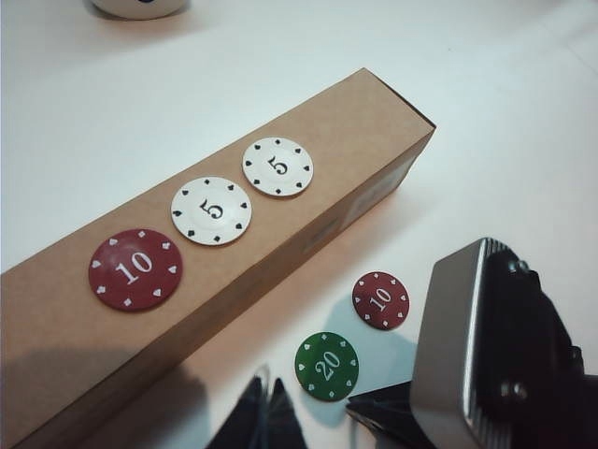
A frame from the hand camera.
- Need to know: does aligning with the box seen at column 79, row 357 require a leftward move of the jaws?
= yes
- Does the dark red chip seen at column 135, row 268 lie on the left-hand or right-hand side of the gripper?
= left
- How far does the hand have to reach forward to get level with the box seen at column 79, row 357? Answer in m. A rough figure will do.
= 0.06
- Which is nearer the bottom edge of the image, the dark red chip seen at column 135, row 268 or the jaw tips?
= the jaw tips
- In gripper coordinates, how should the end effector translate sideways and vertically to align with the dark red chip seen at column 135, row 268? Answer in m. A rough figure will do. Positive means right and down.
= [-0.07, 0.03]
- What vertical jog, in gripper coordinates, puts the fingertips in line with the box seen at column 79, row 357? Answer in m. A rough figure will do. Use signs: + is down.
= 0.05
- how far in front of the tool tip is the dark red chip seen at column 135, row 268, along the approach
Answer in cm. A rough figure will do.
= 9
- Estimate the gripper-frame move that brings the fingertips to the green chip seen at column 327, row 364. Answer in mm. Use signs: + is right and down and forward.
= [20, 115, 117]
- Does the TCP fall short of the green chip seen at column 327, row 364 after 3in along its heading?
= yes
